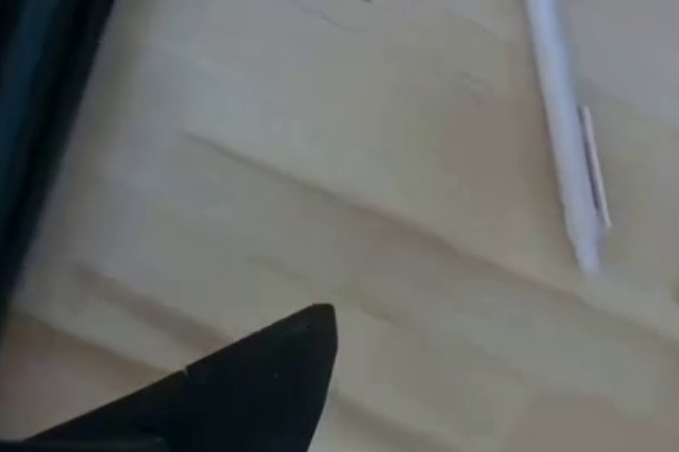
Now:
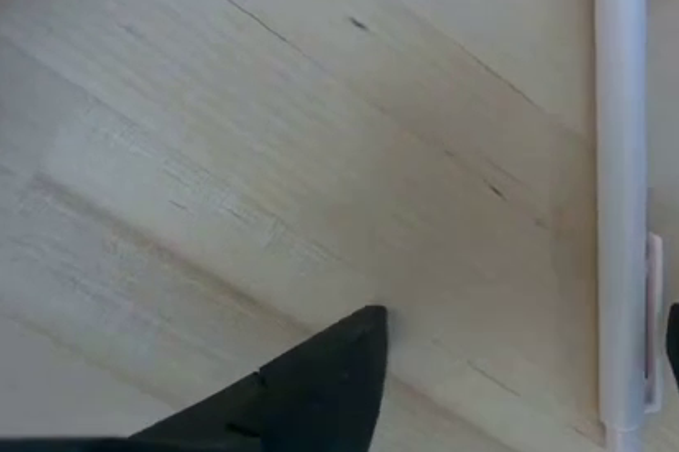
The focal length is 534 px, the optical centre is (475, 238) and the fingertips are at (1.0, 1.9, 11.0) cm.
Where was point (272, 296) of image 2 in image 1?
[342, 191]
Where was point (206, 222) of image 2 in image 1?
[293, 147]
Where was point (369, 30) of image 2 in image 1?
[374, 2]
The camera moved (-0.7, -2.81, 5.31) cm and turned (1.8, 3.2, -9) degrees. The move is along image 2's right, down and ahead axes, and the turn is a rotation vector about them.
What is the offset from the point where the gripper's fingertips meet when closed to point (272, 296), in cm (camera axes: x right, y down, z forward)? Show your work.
Match in image 1: (342, 191)
Lens distortion: small
Corrected for the turn = (342, 191) rotated by (-1.8, -3.2, 9) degrees = (318, 184)
Parallax in y = 184 - 296 = -112 px
Pixels from centre = 184 - 238 = -54 px
Depth = (focal length * move down - pixels from centre * move ahead) / parallax = (534 * (-2.81) - (-54) * 5.31) / (-112) = (-1500.54 - (-286.74)) / (-112) = -1213.8 / (-112) = 10.8 cm
Right of the camera = (x - centre x) * depth / focal length = (272 - 475) * 10.8 / 534 = -4.1 cm
Down from the camera = (y - centre y) * depth / focal length = (296 - 238) * 10.8 / 534 = 1.2 cm
Offset = (right, down, depth) - fingertips = (-4.1, 1.2, 10.8) - (1.0, 1.9, 11.0) = (-5.1, -0.7, -0.2) cm
Between the fingers? no
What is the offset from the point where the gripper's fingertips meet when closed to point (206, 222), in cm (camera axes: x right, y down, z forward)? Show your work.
Match in image 1: (293, 147)
Lens distortion: small
Corrected for the turn = (293, 147) rotated by (-1.8, -3.2, 9) degrees = (276, 132)
Parallax in y = 132 - 222 = -90 px
Pixels from centre = 132 - 238 = -106 px
Depth = (focal length * move down - pixels from centre * move ahead) / parallax = (534 * (-2.81) - (-106) * 5.31) / (-90) = (-1500.54 - (-562.86)) / (-90) = -937.68 / (-90) = 10.4 cm
Right of the camera = (x - centre x) * depth / focal length = (206 - 475) * 10.4 / 534 = -5.2 cm
Down from the camera = (y - centre y) * depth / focal length = (222 - 238) * 10.4 / 534 = -0.3 cm
Offset = (right, down, depth) - fingertips = (-5.2, -0.3, 10.4) - (1.0, 1.9, 11.0) = (-6.2, -2.2, -0.6) cm
Between the fingers? no
